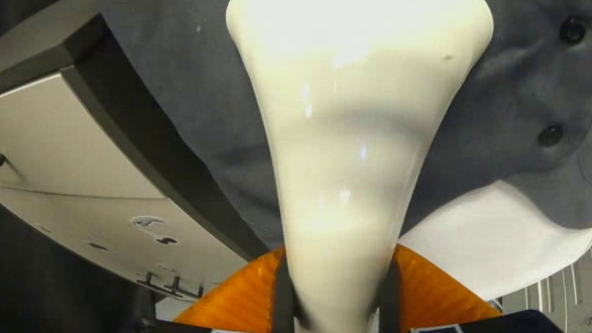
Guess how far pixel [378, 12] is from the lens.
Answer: That's 97 millimeters.
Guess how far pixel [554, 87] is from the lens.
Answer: That's 123 millimeters.
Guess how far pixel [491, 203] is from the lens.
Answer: That's 209 millimeters.
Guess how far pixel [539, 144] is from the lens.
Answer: That's 153 millimeters.
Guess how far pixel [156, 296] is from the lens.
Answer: That's 1236 millimeters.
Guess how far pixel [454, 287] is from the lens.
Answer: That's 96 millimeters.
